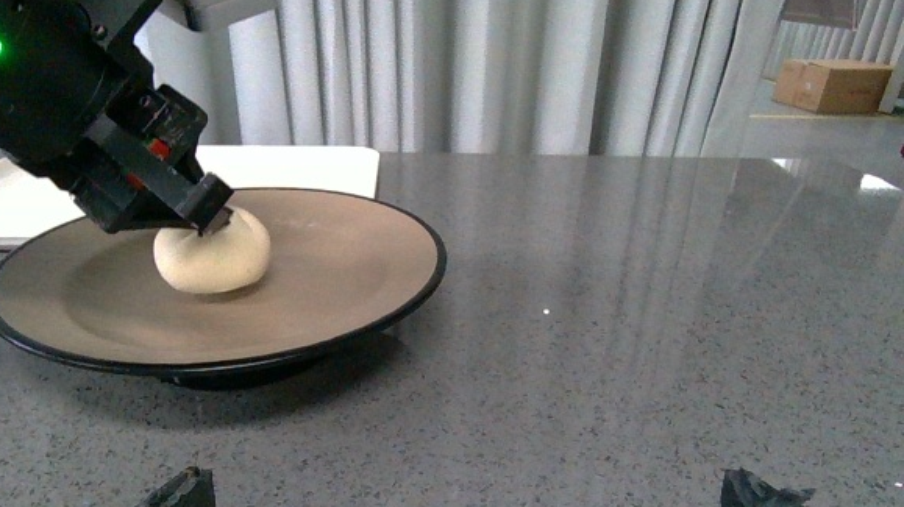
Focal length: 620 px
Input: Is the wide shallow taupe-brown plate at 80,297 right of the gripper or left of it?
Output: left
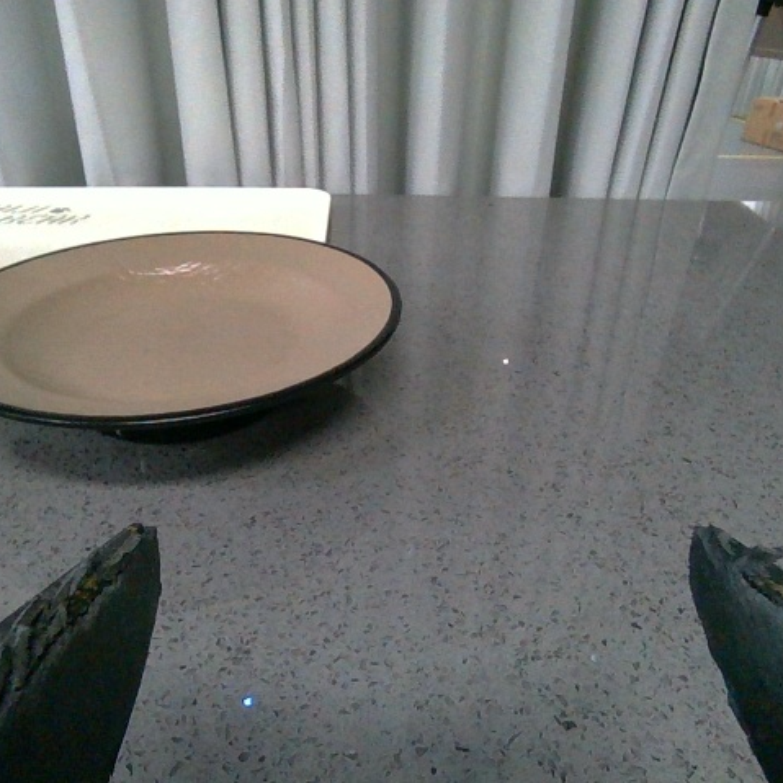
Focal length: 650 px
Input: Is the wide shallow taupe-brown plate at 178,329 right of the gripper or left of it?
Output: left
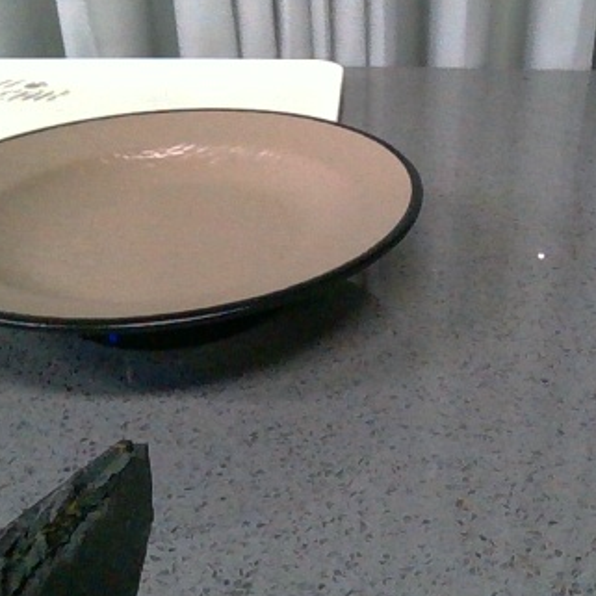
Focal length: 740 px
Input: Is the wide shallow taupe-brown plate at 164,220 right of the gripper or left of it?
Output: left
